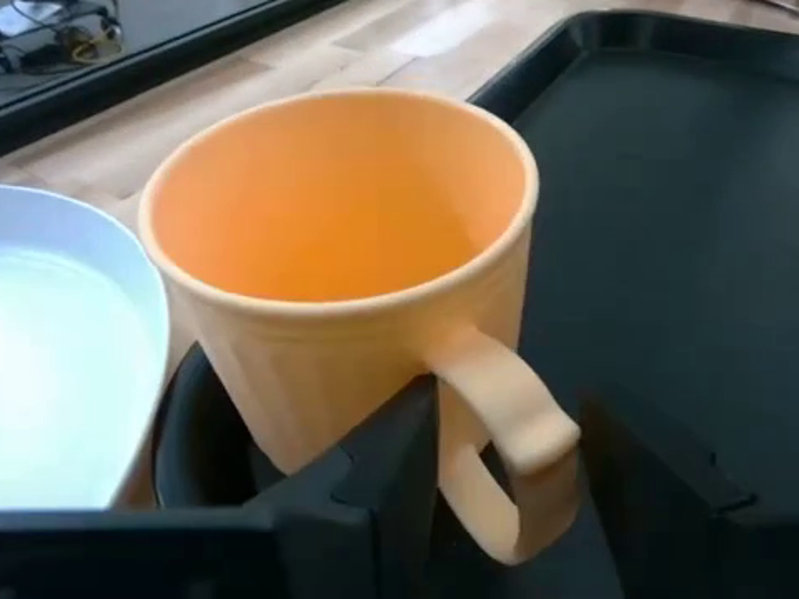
Still short of the orange plastic mug located at (360,283) after the jaws advance 40 mm straight ahead? Answer yes or no.
yes
For alignment with the orange plastic mug located at (360,283), is a left correction of the hand required? Answer yes or no.
yes
